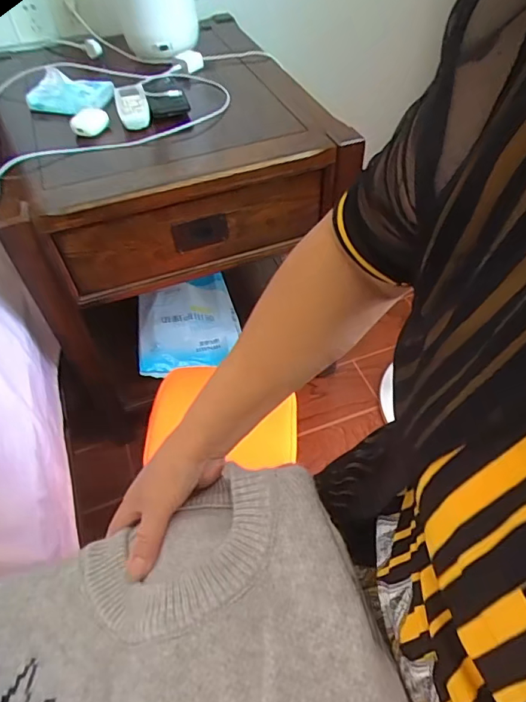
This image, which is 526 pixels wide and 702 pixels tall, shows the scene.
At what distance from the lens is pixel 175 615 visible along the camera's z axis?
0.303m

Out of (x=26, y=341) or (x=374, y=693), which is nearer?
(x=374, y=693)

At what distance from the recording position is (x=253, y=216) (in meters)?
0.781

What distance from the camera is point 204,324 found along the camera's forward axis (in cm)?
112.1

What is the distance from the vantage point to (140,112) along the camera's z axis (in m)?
0.805

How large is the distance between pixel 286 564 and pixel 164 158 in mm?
693

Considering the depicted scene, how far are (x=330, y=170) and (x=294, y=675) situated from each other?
0.661 m

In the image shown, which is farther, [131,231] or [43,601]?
[131,231]

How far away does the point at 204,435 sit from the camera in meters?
0.390

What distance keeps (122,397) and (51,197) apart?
0.441 metres

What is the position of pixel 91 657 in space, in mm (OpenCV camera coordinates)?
(-115, 205, 318)

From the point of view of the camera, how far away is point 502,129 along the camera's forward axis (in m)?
0.190

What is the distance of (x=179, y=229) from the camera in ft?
2.462

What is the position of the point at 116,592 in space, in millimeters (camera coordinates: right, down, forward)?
(-110, 182, 356)

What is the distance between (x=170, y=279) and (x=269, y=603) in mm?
615

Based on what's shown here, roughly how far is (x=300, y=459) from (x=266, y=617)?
771 mm

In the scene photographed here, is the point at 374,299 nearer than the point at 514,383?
No

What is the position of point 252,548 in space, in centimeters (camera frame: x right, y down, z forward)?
(-0.7, 13.9, 33.3)

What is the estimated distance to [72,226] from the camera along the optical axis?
0.683 metres

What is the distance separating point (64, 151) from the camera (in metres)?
0.759

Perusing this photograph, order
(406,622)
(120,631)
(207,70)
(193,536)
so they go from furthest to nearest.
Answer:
(207,70) → (193,536) → (120,631) → (406,622)

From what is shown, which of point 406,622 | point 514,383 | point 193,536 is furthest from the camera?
point 193,536

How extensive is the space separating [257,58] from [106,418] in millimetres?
809
